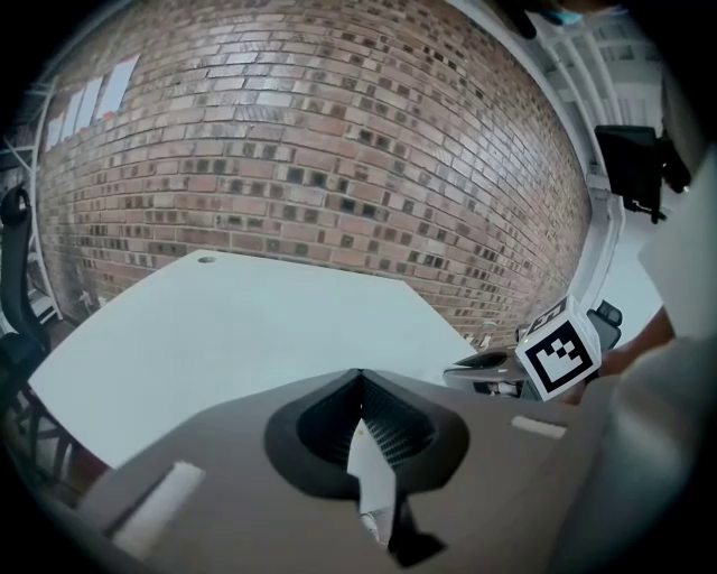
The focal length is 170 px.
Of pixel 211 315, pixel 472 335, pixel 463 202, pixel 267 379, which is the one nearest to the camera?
pixel 267 379

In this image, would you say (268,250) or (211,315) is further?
(268,250)

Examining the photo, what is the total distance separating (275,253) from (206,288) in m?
0.285

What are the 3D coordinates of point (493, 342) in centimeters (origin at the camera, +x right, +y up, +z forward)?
(118.4, -49.2, 118.9)

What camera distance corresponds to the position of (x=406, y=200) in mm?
566

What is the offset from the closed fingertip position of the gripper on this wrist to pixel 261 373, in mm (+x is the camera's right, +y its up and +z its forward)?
(-126, -56, 68)

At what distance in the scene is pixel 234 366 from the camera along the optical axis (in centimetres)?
17.3

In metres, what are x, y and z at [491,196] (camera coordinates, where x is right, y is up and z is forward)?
(0.643, 0.429, 0.626)

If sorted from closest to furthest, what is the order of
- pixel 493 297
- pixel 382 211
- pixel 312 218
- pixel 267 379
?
1. pixel 267 379
2. pixel 312 218
3. pixel 382 211
4. pixel 493 297

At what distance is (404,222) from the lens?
60.2cm

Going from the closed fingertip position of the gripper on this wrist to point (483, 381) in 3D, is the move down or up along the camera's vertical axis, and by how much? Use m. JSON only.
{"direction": "down", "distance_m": 0.063}

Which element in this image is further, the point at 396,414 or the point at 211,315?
the point at 211,315

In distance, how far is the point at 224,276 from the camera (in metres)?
0.355

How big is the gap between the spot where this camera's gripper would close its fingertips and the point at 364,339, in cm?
19.1

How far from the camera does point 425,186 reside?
55.6 cm

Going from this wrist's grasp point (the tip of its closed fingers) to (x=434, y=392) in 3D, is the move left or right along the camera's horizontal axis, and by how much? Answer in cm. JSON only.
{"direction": "right", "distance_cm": 3.1}

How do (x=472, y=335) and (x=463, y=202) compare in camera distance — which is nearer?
(x=463, y=202)

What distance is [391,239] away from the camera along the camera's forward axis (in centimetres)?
61.9

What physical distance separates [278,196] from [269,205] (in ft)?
0.135

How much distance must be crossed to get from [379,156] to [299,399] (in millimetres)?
649

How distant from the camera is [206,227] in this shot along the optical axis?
1.464ft

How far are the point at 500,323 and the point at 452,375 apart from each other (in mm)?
1343

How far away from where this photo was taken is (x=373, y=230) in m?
0.590

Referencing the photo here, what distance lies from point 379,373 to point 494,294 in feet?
3.900

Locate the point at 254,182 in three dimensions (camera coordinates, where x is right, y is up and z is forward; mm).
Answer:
(-323, 329, 435)

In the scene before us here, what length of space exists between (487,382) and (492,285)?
983 mm

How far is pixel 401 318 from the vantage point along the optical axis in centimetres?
39.7
